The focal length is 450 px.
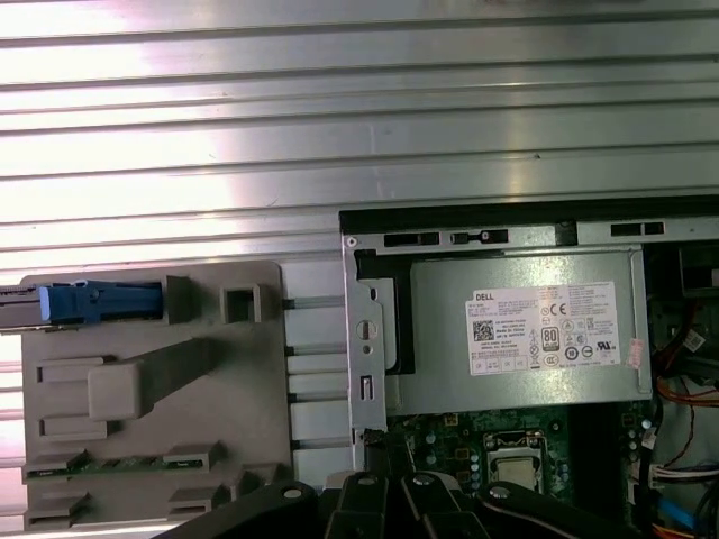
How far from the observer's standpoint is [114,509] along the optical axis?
363mm

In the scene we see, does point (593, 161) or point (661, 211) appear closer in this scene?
point (661, 211)

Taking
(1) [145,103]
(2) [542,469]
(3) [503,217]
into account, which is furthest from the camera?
(1) [145,103]

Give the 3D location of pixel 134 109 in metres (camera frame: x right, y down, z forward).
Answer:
(-0.195, -0.143, 0.381)

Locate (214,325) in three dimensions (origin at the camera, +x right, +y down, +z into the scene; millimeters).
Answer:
(-122, 42, 372)

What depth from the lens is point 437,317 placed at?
22.2 cm

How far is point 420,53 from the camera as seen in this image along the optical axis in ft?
1.272

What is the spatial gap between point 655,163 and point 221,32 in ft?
1.308

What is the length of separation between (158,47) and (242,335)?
0.854 feet

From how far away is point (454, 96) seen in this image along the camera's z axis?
388 millimetres

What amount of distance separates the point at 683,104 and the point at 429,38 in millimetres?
234

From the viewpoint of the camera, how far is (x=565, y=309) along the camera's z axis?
223 mm

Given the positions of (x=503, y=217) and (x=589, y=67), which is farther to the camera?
(x=589, y=67)

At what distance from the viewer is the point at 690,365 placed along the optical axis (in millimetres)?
333

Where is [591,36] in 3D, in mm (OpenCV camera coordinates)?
(206, -213, 392)

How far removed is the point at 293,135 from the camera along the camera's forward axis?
383 millimetres

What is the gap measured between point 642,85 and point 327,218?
0.304 metres

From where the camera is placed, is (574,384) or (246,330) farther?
(246,330)

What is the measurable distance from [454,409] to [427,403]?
14 mm

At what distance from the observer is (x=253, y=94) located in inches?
15.10

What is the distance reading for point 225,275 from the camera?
1.227ft

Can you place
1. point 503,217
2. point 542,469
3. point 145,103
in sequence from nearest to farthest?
point 503,217, point 542,469, point 145,103

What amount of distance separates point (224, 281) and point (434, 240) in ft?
0.722
